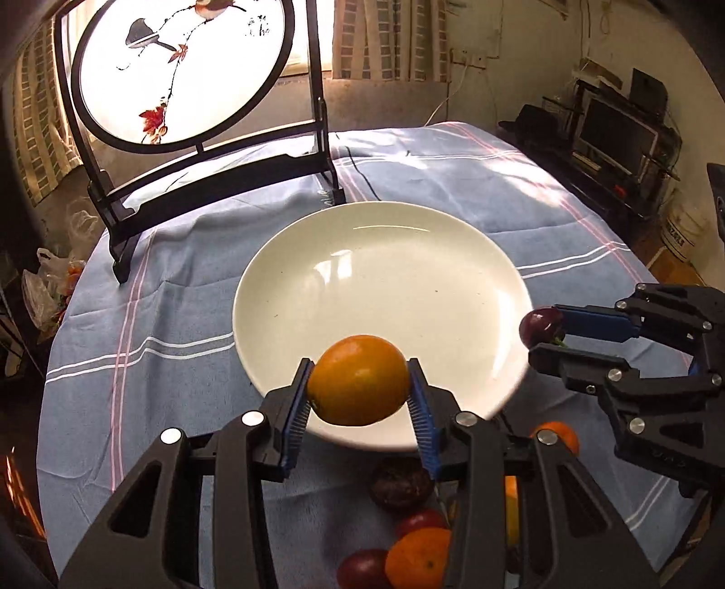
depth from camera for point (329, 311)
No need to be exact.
0.24 m

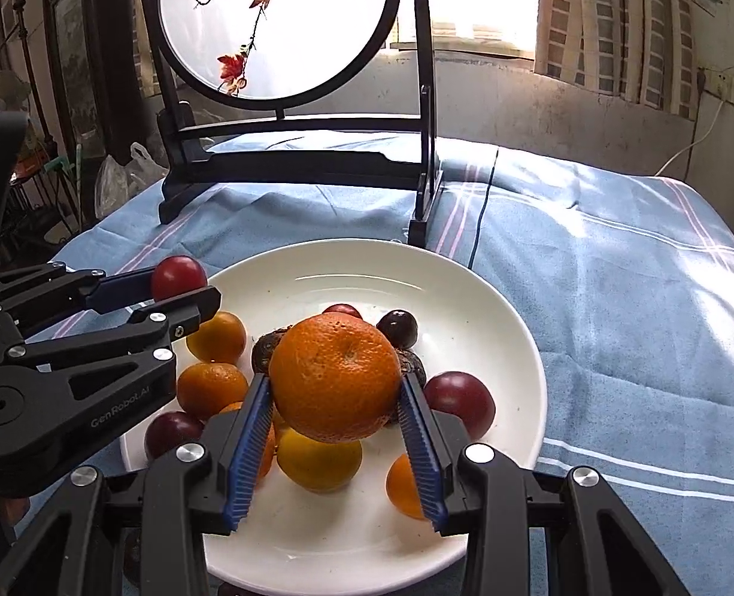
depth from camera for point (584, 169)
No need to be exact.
0.47 m

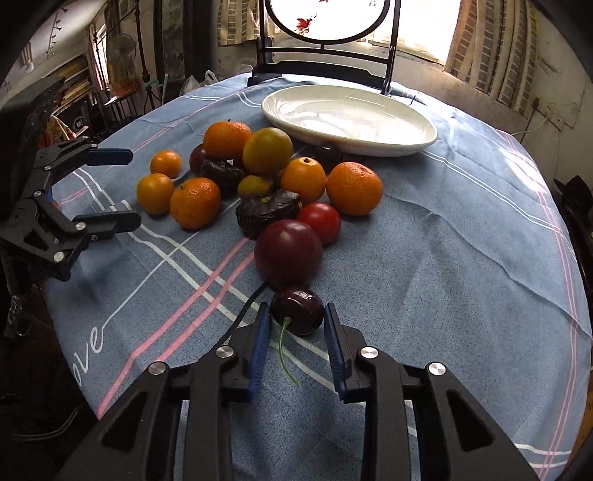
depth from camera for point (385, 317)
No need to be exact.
0.13 m

